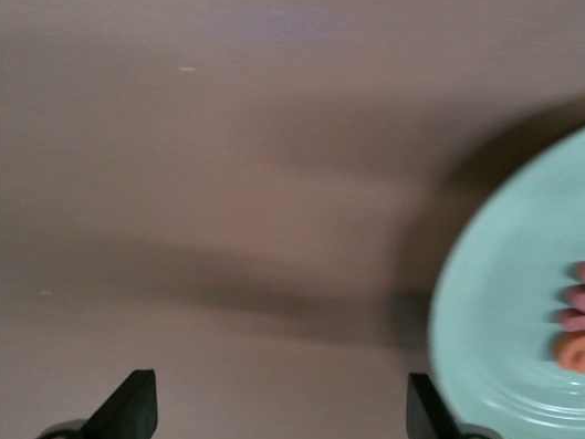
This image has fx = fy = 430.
From the look of it, the green plate at (510, 281) is 20.2 centimeters from the camera.
The distance between the lens and the spot at (129, 205) is 20.8 centimeters.
Seen from the camera, of the spot at (355, 51) and the spot at (435, 248) the further one is the spot at (435, 248).
From where the picture was taken, the spot at (573, 93) is about 17.3 centimeters away.
The direct distance between the green plate at (510, 281) and the spot at (355, 51) works out to 13.0 centimeters.
